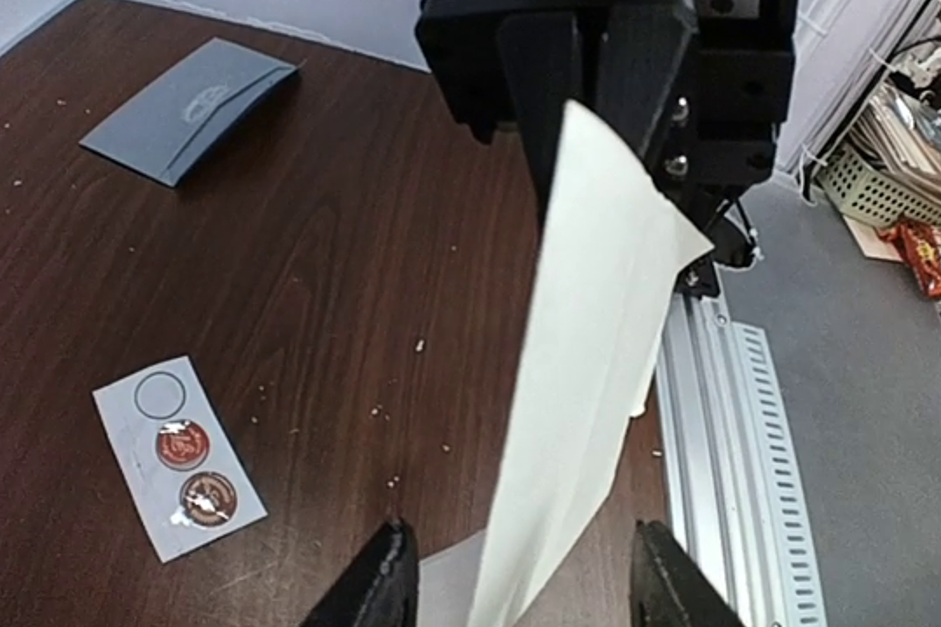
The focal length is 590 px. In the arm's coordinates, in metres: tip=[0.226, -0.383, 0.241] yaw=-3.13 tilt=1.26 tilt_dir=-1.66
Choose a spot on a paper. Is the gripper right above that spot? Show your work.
Paper: at (194, 496)
Spot straight below the gripper: below the image
Offset right in the image: about -0.117 m
Offset up in the image: about 0.068 m
Image right, in the arm's axes = (cos(yaw), sin(yaw)) = (cos(-3.13), sin(-3.13)) = (-1.000, -0.012)
Image up, in the arm's axes = (-sin(yaw), cos(yaw)) = (0.012, -1.000)
Move = offset right * image right + offset up * image up = -0.117 * (-1.000, -0.012) + 0.068 * (0.012, -1.000) = (0.118, -0.067) m
New position = tip + move = (0.226, -0.383) + (0.118, -0.067) = (0.344, -0.450) m
Length of the move = sqrt(0.118^2 + (-0.067)^2) = 0.136 m
Lined up (within 0.02 m)? 0.136 >= 0.02, so no
